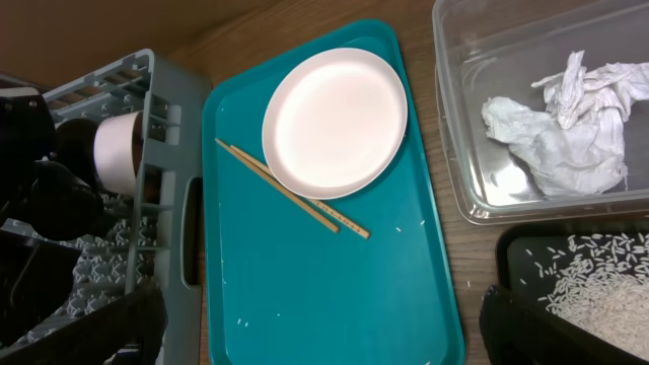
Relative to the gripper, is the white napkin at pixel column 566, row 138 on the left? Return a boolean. false
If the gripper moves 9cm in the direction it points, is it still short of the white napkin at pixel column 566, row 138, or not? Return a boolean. true
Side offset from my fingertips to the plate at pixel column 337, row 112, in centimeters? 1.7cm right
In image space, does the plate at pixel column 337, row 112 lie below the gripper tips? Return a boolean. false
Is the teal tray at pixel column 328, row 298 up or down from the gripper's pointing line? down
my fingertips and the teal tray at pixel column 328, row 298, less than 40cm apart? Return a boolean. true
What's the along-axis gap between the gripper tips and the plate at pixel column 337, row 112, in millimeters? 333mm
